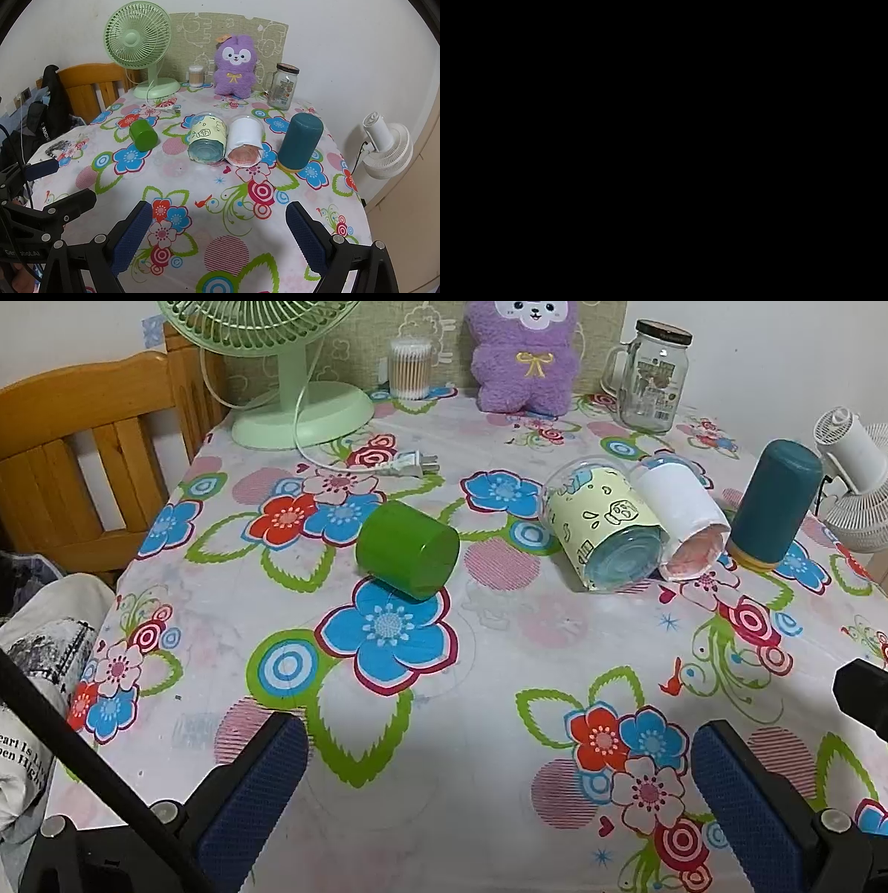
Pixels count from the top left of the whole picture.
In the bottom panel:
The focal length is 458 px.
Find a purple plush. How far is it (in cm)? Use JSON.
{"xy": [528, 335], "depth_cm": 47.7}
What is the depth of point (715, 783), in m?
0.094
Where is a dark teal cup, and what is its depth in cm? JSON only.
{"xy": [776, 506], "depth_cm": 31.6}
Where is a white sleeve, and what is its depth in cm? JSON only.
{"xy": [683, 520], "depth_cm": 29.6}
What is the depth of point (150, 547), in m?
0.301
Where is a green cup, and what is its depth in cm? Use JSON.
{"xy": [408, 550], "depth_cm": 26.2}
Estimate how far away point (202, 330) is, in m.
0.299
